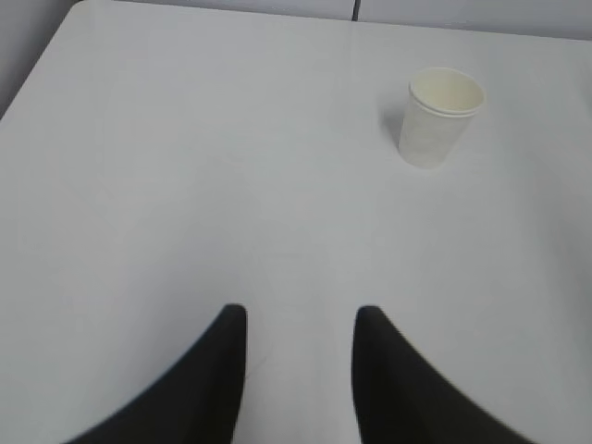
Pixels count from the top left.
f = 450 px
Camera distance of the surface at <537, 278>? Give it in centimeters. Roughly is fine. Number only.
42
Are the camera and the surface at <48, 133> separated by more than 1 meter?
no
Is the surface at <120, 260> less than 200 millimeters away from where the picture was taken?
no
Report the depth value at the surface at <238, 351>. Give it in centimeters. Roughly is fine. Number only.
10
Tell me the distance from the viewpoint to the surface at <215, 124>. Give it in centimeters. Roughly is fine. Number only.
51
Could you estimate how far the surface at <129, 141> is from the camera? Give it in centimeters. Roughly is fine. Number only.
48
